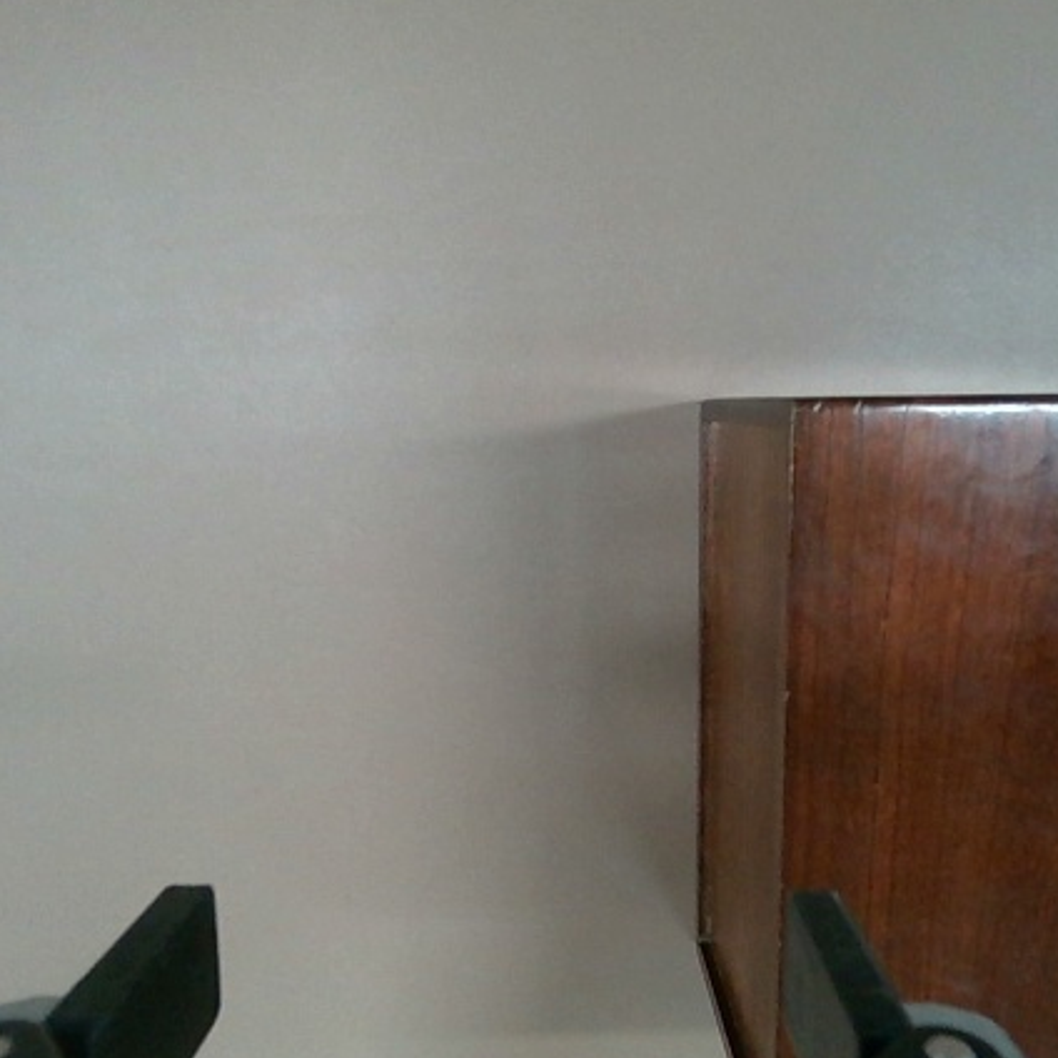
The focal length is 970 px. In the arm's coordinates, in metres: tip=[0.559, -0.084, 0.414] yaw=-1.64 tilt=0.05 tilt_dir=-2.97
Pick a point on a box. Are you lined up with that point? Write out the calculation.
Box: at (1051, 714)
Going straight down, the gripper lands at: (536, 583)
Error right in the image ≈ 0.205 m
Error up in the image ≈ -0.027 m
Image right, in the arm's axes = (cos(yaw), sin(yaw)) = (cos(-1.64), sin(-1.64)) = (-0.069, -0.998)
Image up, in the arm's axes = (-sin(yaw), cos(yaw)) = (0.998, -0.069)
Move = error right × image right + error up × image up = 0.205 × (-0.069, -0.998) + (-0.027) × (0.998, -0.069) = (-0.041, -0.203) m
Target = tip + move = (0.559, -0.084) + (-0.041, -0.203) = (0.518, -0.287) m
Distance to move = √((-0.041)² + (-0.203)²) = 0.207 m
Lined up (within 0.02 m)? 0.207 ≥ 0.02, so no
